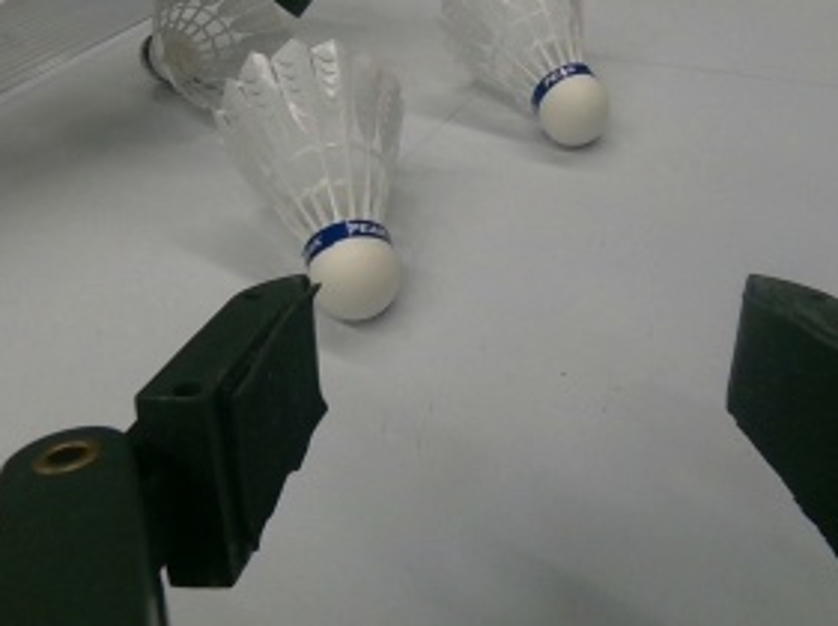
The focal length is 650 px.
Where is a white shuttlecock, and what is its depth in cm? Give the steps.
Location: (511, 19)
Endpoints: (463, 62), (579, 34)
Span in the image = √((579 - 463)² + (62 - 34)²) = 119 px
Real span ≈ 4.8 cm
Distance = focal length × real span / span in the image = 650 × 4.8 / 119 = 26.2 cm
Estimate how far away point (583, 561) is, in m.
0.134
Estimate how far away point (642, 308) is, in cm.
18.3
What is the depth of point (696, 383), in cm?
16.3
